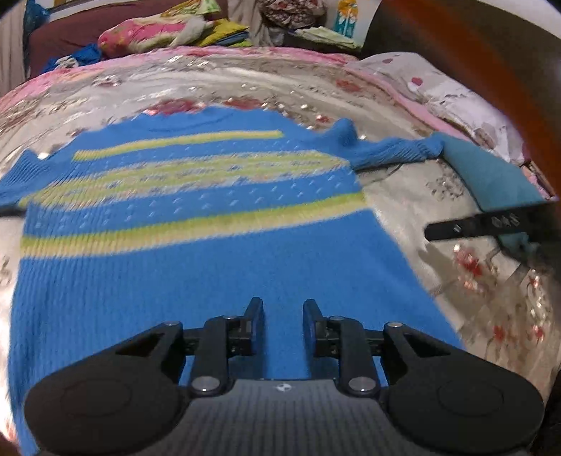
am i right that the bed at pixel [405, 194] is further from camera than point [144, 342]
Reply YES or NO. Answer: YES
In terms of distance from the camera, does point [316, 34] exceed point [359, 117]? Reply YES or NO. Answer: YES
What distance is there between point [125, 205] and the bed at pixel [405, 194] (cm)? Answer: roughly 31.6 cm
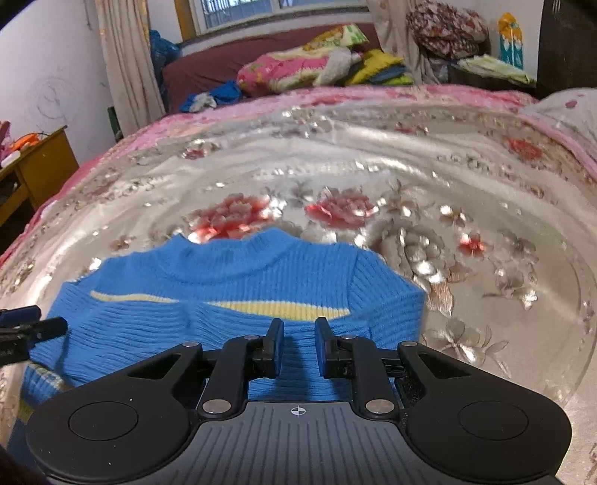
am i right that the pillows at pixel [298, 67] is further from camera than the collar at pixel [238, 254]
Reply YES or NO. Answer: YES
In terms of distance from the camera, does point [314, 133] exceed point [91, 114]? Reply YES or NO. Answer: NO
What distance is there between the collar at pixel [238, 254] and the pillows at pixel [298, 67] (cm)? Answer: roughly 139.3 cm
